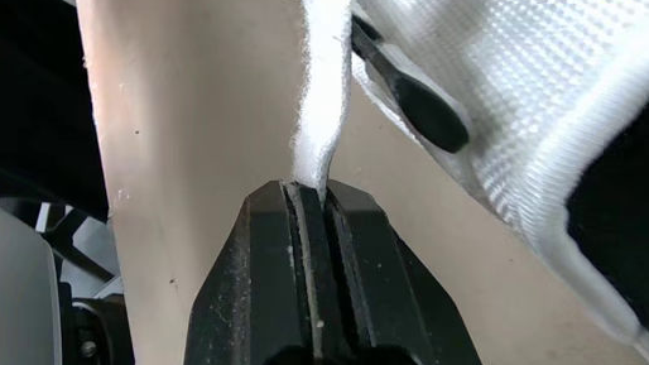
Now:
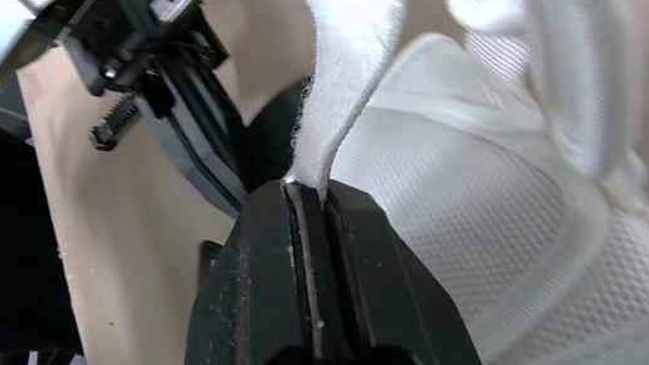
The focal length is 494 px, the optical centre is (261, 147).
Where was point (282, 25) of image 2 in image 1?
out of view
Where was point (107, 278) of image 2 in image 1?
[137, 86]
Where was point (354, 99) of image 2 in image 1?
moved
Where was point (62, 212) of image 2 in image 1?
[90, 20]
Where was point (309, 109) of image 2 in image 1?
moved
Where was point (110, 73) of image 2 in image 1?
out of view
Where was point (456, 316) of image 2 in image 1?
on the gripper
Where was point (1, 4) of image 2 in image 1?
out of view
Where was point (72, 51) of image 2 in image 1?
out of view
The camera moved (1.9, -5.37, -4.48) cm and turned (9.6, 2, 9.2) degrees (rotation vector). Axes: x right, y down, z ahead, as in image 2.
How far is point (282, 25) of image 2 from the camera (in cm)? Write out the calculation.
Same point in image 1: out of view, so can't triangulate
Estimated depth ≈ 24.7 cm
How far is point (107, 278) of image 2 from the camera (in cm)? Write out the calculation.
Same point in image 1: (137, 86)
Lens distortion: small
Corrected for the turn = (137, 86) rotated by (-9.6, -2, -9.2) degrees = (117, 191)
Parallax in y = 191 - 278 = -87 px
Pixels from centre = 191 - 147 = 44 px
Depth = (focal length × move down - pixels from centre × move ahead) / parallax = (494 × (-5.37) - 44 × (-4.48)) / (-87) = (-2652.78 - (-197.12)) / (-87) = -2455.66 / (-87) = 28.2 cm
